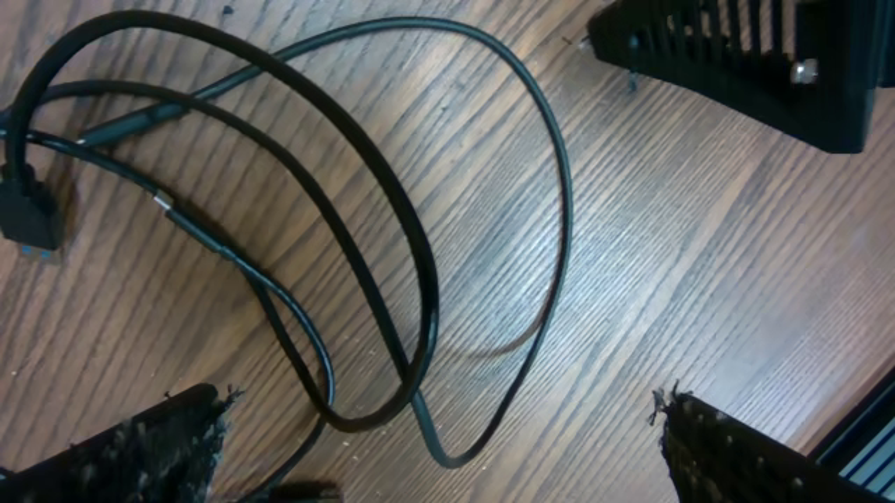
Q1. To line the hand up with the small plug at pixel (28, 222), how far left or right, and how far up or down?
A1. Left 152 millimeters, up 10 millimeters.

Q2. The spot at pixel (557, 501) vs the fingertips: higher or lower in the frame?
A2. Lower.

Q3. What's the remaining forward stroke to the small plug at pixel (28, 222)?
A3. 81 millimeters.

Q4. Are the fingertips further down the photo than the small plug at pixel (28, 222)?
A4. Yes.

